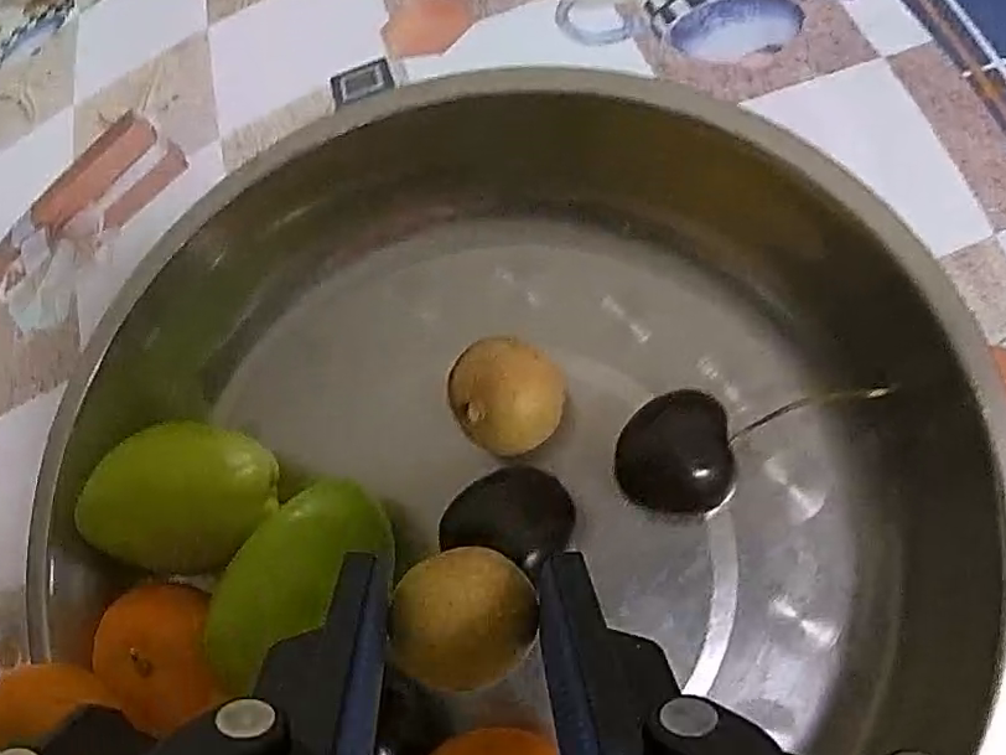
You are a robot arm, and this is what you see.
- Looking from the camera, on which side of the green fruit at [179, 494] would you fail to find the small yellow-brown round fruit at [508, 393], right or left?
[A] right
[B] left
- B
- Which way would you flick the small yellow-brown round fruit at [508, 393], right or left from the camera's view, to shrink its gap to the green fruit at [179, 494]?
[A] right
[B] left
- B
